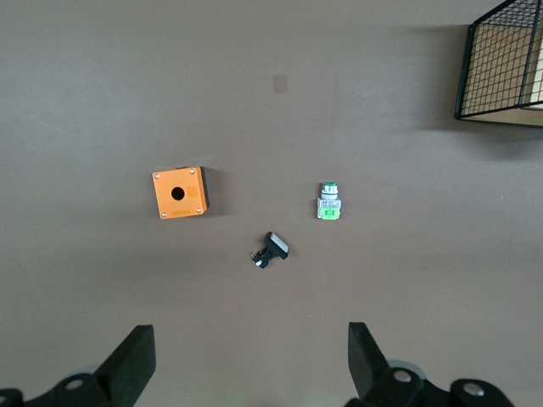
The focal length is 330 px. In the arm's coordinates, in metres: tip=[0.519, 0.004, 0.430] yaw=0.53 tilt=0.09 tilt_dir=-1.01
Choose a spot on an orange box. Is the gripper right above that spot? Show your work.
Orange box: at (180, 192)
Spot straight below the gripper: (267, 198)
Offset right in the image: about -0.142 m
Offset up in the image: about 0.022 m
Image right, in the arm's axes = (cos(yaw), sin(yaw)) = (cos(0.53), sin(0.53)) = (0.863, 0.506)
Image up, in the arm's axes = (-sin(yaw), cos(yaw)) = (-0.506, 0.863)
Move = offset right * image right + offset up * image up = -0.142 * (0.863, 0.506) + 0.022 * (-0.506, 0.863) = (-0.134, -0.053) m
New position = tip + move = (0.519, 0.004) + (-0.134, -0.053) = (0.385, -0.049) m
Distance to move = sqrt((-0.134)^2 + (-0.053)^2) = 0.144 m
Lined up (within 0.02 m)? 0.144 >= 0.02, so no
